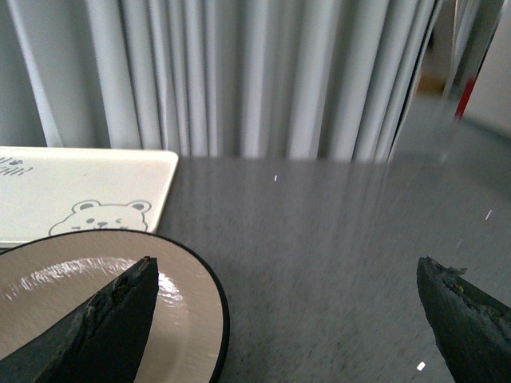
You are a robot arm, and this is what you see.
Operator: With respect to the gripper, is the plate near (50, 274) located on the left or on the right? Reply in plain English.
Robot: To grasp the plate near (50, 274), the jaws have to slide left.
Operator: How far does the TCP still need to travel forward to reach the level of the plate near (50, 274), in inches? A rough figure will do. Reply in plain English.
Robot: Looking down the gripper's axis, the fingertips are behind the plate near (50, 274) by 5 inches.
